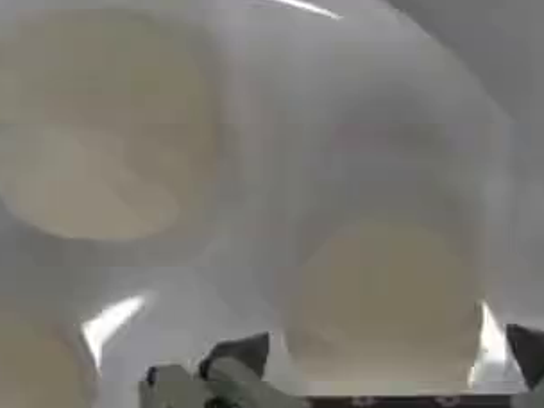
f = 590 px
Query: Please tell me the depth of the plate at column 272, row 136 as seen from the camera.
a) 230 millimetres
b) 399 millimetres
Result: a) 230 millimetres
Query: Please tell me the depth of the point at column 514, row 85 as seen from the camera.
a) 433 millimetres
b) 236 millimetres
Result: b) 236 millimetres
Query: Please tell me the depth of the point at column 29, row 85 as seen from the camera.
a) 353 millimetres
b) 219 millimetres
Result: b) 219 millimetres
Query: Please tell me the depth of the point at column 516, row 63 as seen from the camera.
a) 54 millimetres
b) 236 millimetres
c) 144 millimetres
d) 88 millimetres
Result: b) 236 millimetres
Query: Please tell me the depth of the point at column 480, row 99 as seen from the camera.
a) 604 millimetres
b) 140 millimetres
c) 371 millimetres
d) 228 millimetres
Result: d) 228 millimetres
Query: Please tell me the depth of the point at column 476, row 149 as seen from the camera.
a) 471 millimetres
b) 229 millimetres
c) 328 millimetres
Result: b) 229 millimetres
